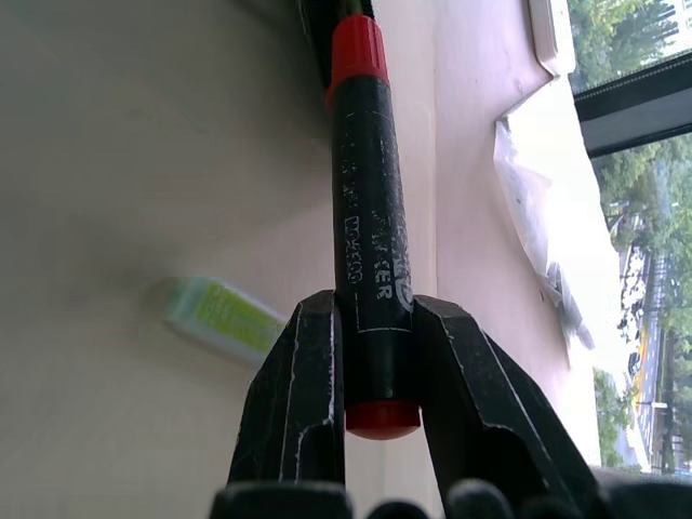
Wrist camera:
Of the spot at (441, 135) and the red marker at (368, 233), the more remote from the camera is the spot at (441, 135).
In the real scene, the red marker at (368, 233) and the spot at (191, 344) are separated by 3.8 in, point to point.
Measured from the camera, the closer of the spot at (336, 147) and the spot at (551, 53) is the spot at (336, 147).
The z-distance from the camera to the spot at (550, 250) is 15.6 in.
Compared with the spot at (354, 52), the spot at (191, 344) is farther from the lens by 1.5 in.
